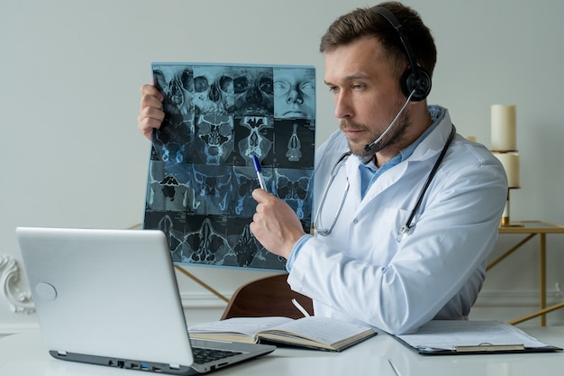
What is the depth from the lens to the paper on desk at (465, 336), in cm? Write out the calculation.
Opposite edges: (396, 338), (536, 338)
Physical size across the view ≈ 28.1 cm
Apparent size = 536 - 396 = 140 px
Focal length ≈ 720 px
Distance = focal length × physical size / apparent size = 720 × 28.1 / 140 = 144.5 cm
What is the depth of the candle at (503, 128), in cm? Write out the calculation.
Opposite edges: (503, 104), (503, 152)
Physical size across the view ≈ 19.1 cm
Apparent size = 152 - 104 = 48 px
Distance = focal length × physical size / apparent size = 720 × 19.1 / 48 = 286.5 cm
